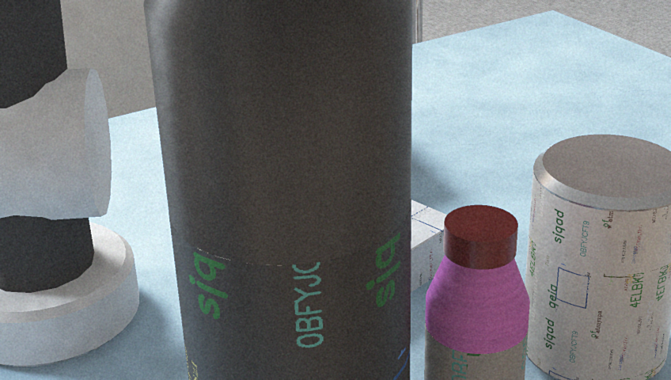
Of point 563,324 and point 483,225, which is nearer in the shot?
point 483,225

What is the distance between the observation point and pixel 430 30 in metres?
3.568

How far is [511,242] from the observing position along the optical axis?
1.365ft

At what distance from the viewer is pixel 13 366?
0.548 m

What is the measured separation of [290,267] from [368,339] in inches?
1.79

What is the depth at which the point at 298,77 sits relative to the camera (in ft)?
1.012

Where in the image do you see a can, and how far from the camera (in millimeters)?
(600, 259), 477 millimeters

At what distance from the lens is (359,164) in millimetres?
331

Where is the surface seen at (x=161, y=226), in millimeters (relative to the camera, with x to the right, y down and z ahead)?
(-112, 24, 671)

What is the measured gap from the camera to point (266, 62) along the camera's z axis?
1.003ft

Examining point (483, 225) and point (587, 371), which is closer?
point (483, 225)

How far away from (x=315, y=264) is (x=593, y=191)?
180 mm

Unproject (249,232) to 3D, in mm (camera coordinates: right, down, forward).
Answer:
(-28, 14, 335)

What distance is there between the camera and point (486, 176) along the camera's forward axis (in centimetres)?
71.9

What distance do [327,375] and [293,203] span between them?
0.071 metres

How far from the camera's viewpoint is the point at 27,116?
0.502 metres

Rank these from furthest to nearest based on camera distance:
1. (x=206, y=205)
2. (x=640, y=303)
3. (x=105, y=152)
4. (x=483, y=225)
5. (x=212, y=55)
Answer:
(x=105, y=152)
(x=640, y=303)
(x=483, y=225)
(x=206, y=205)
(x=212, y=55)

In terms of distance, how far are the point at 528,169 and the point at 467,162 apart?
4.3 centimetres
